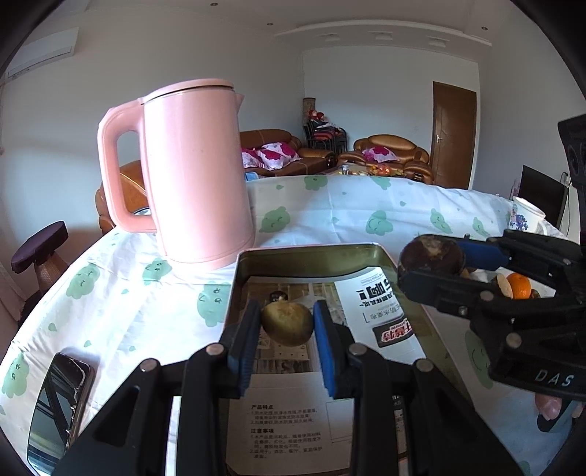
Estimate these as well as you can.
### Can you tell how far the small yellow-brown fruit near 288,322 is from the camera?
108 mm.

### Find the depth of the dark fruit near 430,258.
104 mm.

### Q: distance between the open metal tin near 308,253 and the dark fruit near 430,258?
138 mm.

### What depth would a depth sensor at the camera report for the pink kettle near 198,172?
221 mm.

### Is the open metal tin near 308,253 less than 170 mm out from the lens?
Nope.

### From the camera's viewpoint, is the surface at 351,431 closer in than the surface at 105,205?
Yep.

### Checking: how far is the surface at 471,252 from the pink kettle near 198,172?
258 mm.

